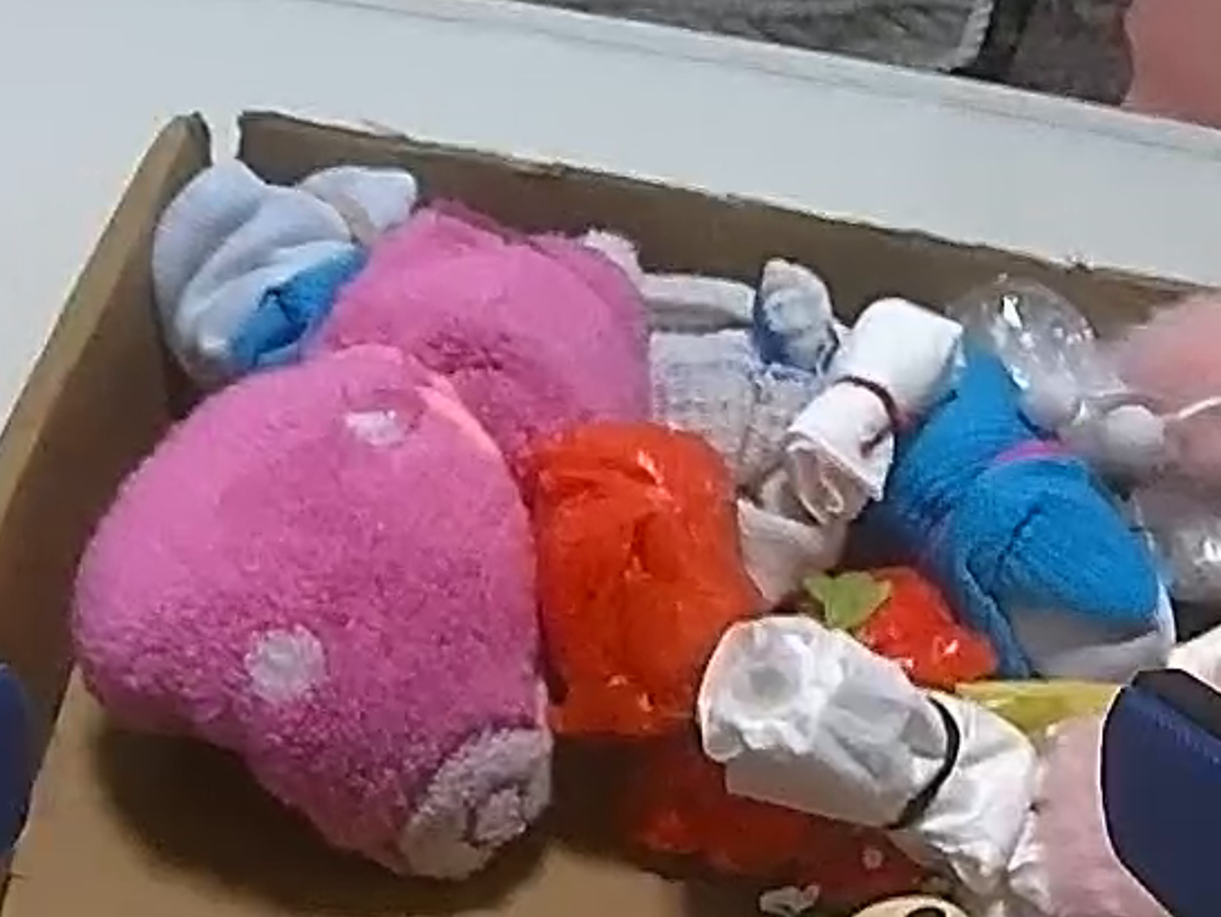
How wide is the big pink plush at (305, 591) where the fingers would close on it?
3.0 inches

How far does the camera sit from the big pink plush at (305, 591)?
9.9 inches

